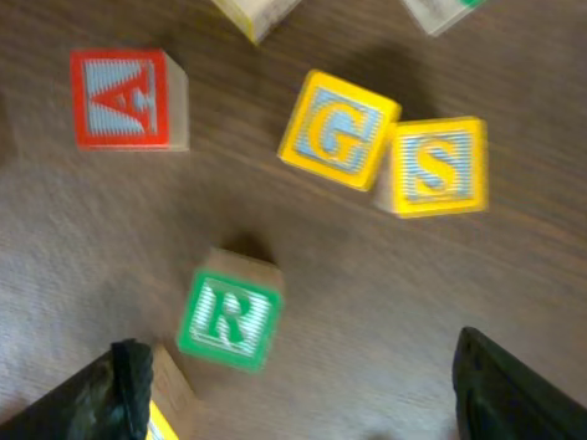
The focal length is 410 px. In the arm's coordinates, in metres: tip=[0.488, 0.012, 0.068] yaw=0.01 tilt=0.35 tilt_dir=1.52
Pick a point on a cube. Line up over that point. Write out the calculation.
Cube: at (234, 305)
Spot straight below the gripper: (283, 301)
Error right in the picture: about -0.016 m
Error up in the picture: about -0.001 m
Picture right, in the arm's axes = (cos(yaw), sin(yaw)) = (cos(0.01), sin(0.01)) = (1.000, 0.010)
Picture up, in the arm's axes = (-sin(yaw), cos(yaw)) = (-0.010, 1.000)
Move = error right * picture right + error up * picture up = -0.016 * (1.000, 0.010) + (-0.001) * (-0.010, 1.000) = (-0.016, -0.001) m
Goal = tip + move = (0.488, 0.012) + (-0.016, -0.001) = (0.472, 0.011) m
Distance to move = sqrt((-0.016)^2 + (-0.001)^2) = 0.016 m
Lined up before the move (within 0.02 m)? 0.016 < 0.02, so yes
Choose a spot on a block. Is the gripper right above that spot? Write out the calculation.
Block: at (129, 81)
Spot straight below the gripper: (283, 301)
Error right in the picture: about -0.049 m
Error up in the picture: about 0.072 m
Picture right, in the arm's axes = (cos(yaw), sin(yaw)) = (cos(0.01), sin(0.01)) = (1.000, 0.010)
Picture up, in the arm's axes = (-sin(yaw), cos(yaw)) = (-0.010, 1.000)
Move = error right * picture right + error up * picture up = -0.049 * (1.000, 0.010) + 0.072 * (-0.010, 1.000) = (-0.050, 0.072) m
Goal = tip + move = (0.488, 0.012) + (-0.050, 0.072) = (0.438, 0.084) m
Distance to move = sqrt((-0.050)^2 + 0.072^2) = 0.088 m
Lined up (within 0.02 m)? 0.088 >= 0.02, so no
